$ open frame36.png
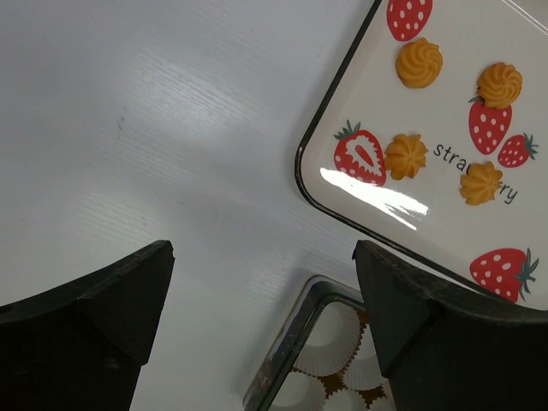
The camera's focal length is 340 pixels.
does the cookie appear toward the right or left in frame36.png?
Right
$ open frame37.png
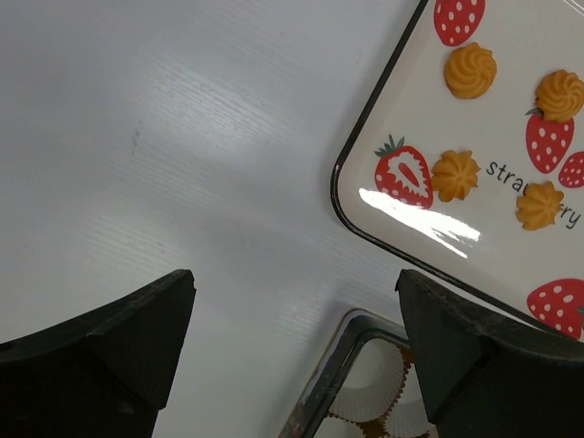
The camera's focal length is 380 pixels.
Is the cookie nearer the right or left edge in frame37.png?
Right
